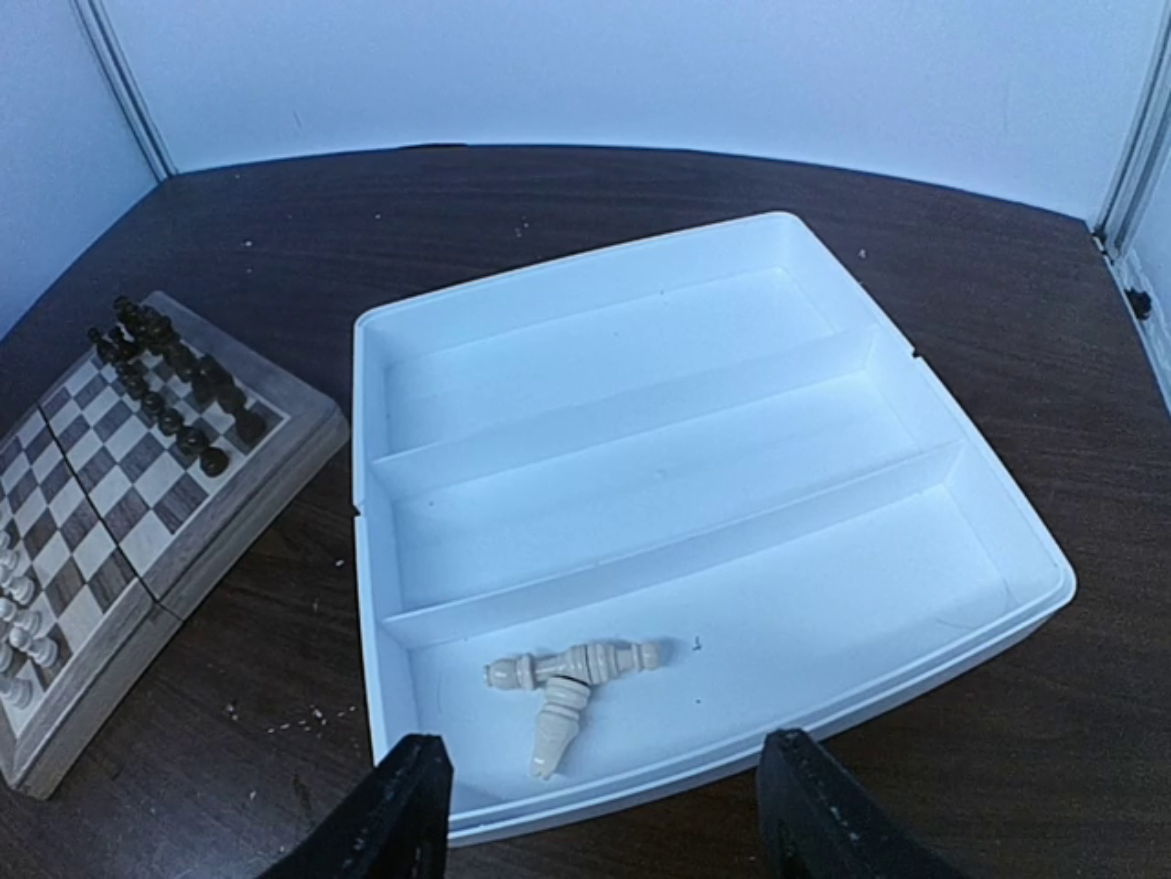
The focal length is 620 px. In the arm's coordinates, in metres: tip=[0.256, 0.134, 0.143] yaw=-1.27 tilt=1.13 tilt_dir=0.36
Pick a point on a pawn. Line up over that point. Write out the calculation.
Pawn: at (558, 722)
Going straight down, the gripper lands at: (647, 827)
Error right in the picture ≈ -0.031 m
Error up in the picture ≈ 0.039 m
Picture right, in the arm's axes = (cos(yaw), sin(yaw)) = (cos(-1.27), sin(-1.27)) = (0.296, -0.955)
Picture up, in the arm's axes = (-sin(yaw), cos(yaw)) = (0.955, 0.296)
Move = error right × picture right + error up × picture up = -0.031 × (0.296, -0.955) + 0.039 × (0.955, 0.296) = (0.028, 0.041) m
Goal = tip + move = (0.256, 0.134) + (0.028, 0.041) = (0.284, 0.175) m
Distance to move = √(0.028² + 0.041²) = 0.050 m
Already lined up (within 0.02 m)? 0.050 ≥ 0.02, so no
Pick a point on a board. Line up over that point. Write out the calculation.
Board: at (123, 531)
Going straight down, the gripper lands at: (647, 827)
Error right in the picture ≈ -0.277 m
Error up in the picture ≈ 0.118 m
Picture right, in the arm's axes = (cos(yaw), sin(yaw)) = (cos(-1.27), sin(-1.27)) = (0.296, -0.955)
Picture up, in the arm's axes = (-sin(yaw), cos(yaw)) = (0.955, 0.296)
Move = error right × picture right + error up × picture up = -0.277 × (0.296, -0.955) + 0.118 × (0.955, 0.296) = (0.031, 0.299) m
Goal = tip + move = (0.256, 0.134) + (0.031, 0.299) = (0.287, 0.433) m
Distance to move = √(0.031² + 0.299²) = 0.301 m
Already lined up (within 0.02 m)? 0.301 ≥ 0.02, so no
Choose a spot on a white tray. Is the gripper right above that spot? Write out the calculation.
White tray: at (677, 440)
Going straight down, the gripper lands at: (647, 827)
Error right in the picture ≈ 0.023 m
Error up in the picture ≈ 0.174 m
Picture right, in the arm's axes = (cos(yaw), sin(yaw)) = (cos(-1.27), sin(-1.27)) = (0.296, -0.955)
Picture up, in the arm's axes = (-sin(yaw), cos(yaw)) = (0.955, 0.296)
Move = error right × picture right + error up × picture up = 0.023 × (0.296, -0.955) + 0.174 × (0.955, 0.296) = (0.173, 0.030) m
Goal = tip + move = (0.256, 0.134) + (0.173, 0.030) = (0.429, 0.164) m
Distance to move = √(0.173² + 0.030²) = 0.176 m
Lined up (within 0.02 m)? 0.176 ≥ 0.02, so no
